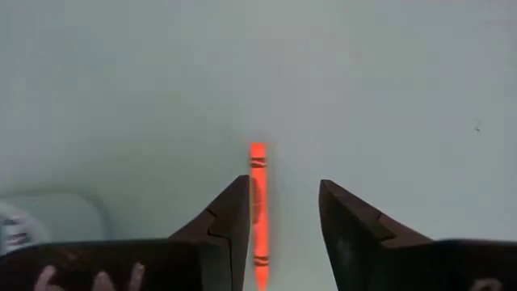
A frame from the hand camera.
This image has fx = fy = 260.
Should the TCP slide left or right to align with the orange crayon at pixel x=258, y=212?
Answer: left
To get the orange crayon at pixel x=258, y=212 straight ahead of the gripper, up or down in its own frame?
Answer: down
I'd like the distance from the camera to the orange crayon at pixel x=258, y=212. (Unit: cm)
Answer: approx. 15.6 cm
